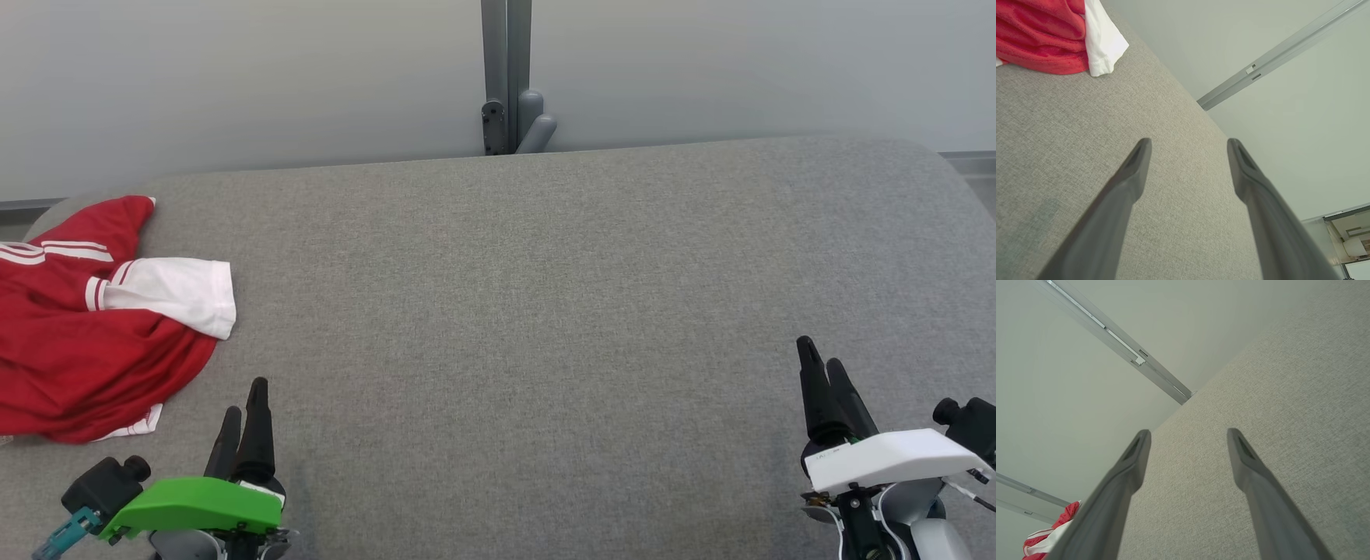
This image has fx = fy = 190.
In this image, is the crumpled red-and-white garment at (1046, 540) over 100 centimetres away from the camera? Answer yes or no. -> No.
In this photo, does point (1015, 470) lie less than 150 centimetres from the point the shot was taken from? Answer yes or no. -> Yes.
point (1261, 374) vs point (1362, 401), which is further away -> Point (1261, 374).
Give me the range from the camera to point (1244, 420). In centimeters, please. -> 26.7 centimetres.
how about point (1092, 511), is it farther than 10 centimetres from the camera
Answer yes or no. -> No.
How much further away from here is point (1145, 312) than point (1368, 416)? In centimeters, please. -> 46.2 centimetres.
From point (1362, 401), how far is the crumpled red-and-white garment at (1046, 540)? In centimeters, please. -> 66.9 centimetres.
